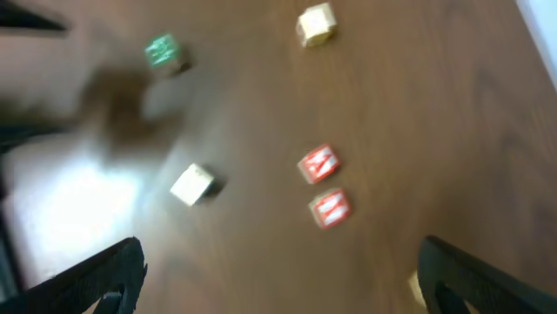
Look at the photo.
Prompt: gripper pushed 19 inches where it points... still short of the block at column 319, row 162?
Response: No.

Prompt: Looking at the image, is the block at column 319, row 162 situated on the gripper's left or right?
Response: Right.

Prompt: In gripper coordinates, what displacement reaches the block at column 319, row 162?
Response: Right 0.050 metres, down 0.073 metres, forward 0.225 metres.

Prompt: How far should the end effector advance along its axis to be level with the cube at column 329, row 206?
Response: 0.201 metres.

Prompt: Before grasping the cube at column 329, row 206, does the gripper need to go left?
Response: No.

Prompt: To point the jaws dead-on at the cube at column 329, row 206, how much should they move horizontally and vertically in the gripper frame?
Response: Right 0.060 metres, down 0.117 metres.

